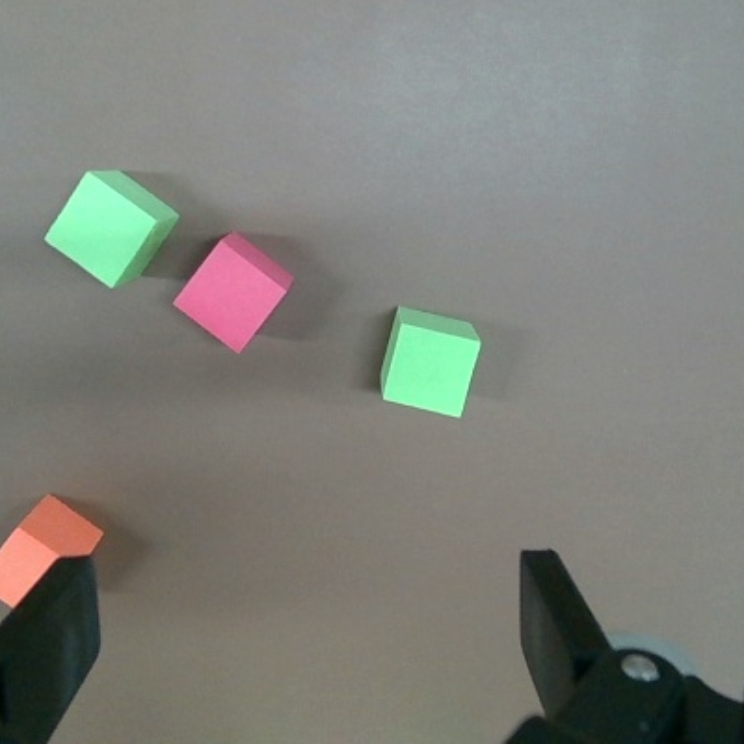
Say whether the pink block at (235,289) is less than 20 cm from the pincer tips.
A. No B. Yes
A. No
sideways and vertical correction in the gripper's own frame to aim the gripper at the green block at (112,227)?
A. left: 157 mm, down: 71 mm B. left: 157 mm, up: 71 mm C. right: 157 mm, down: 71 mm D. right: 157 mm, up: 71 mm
B. left: 157 mm, up: 71 mm
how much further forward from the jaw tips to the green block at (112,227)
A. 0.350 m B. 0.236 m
A. 0.350 m
